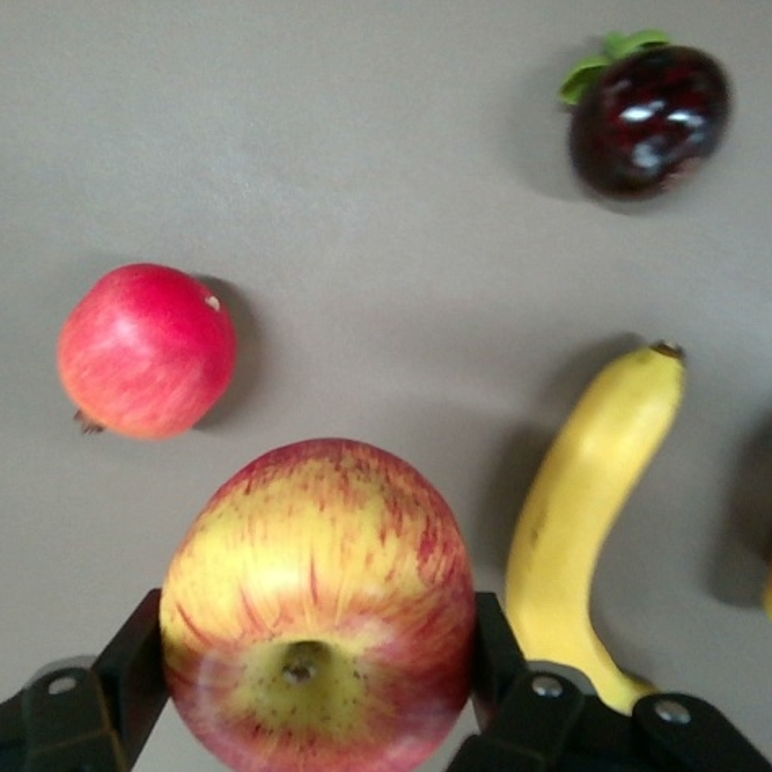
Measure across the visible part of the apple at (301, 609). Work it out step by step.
Real size: about 6.6 cm
Edge pixels: (160, 609), (474, 609)
Apparent size = 474 - 160 = 314 px
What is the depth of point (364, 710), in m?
0.127
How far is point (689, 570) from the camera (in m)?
0.319
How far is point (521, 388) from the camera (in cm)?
31.3
